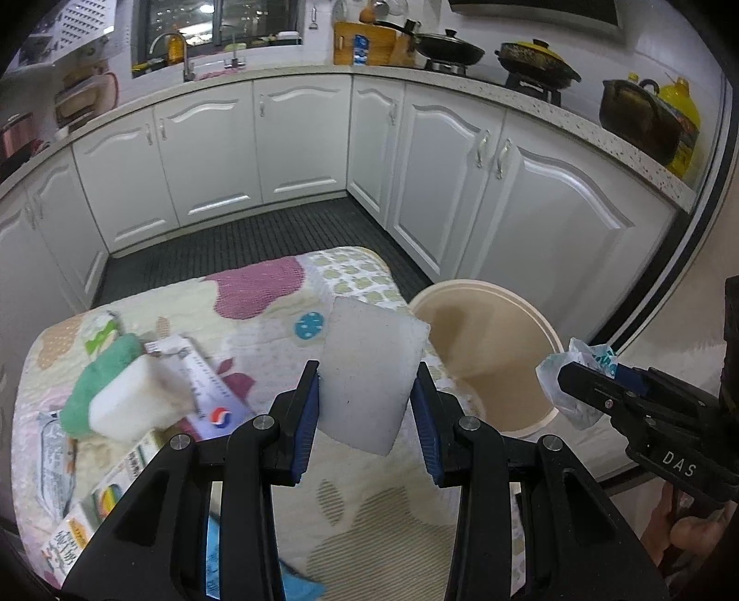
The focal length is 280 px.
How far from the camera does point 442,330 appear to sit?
49.3 cm

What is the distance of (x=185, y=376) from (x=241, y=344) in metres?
0.067

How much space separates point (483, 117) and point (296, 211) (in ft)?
3.501

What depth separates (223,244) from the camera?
119.7 cm

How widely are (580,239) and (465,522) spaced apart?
618 millimetres

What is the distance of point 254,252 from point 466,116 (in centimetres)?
98.1

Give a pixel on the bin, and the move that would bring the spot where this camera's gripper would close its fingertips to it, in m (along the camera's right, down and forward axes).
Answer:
(545,333), offset (0.293, 0.015, 0.264)

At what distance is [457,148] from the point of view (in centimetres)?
69.6

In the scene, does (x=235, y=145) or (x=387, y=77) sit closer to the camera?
(x=387, y=77)

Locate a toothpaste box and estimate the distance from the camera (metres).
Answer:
(208,393), 0.202 metres

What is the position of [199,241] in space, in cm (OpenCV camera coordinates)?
(-81.1, -30.1, 120.4)

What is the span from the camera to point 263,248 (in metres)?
1.185

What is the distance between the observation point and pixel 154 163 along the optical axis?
0.907 m

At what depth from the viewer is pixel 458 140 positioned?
68.1 centimetres

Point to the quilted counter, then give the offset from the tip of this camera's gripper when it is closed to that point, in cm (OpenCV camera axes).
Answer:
(350, 504), offset (-1.1, 11.4, 4.2)

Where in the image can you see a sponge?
[124,393]

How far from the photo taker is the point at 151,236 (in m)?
1.127

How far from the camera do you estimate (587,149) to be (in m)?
0.363

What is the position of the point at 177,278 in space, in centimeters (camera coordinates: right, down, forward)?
(-80.4, -10.5, 102.7)

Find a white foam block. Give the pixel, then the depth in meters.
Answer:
(372, 375), 0.104 meters

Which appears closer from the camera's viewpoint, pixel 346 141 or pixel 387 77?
pixel 387 77

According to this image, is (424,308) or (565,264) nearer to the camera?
(424,308)
